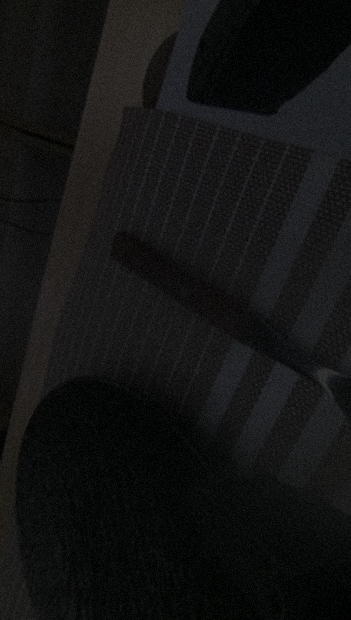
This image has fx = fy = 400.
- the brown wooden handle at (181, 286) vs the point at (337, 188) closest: The point at (337, 188)
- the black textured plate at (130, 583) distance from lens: 216 mm
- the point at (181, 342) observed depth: 200 mm
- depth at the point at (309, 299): 154 mm
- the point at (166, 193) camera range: 207 mm
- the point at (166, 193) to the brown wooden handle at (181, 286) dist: 50 mm
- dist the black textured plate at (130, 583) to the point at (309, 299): 185 mm
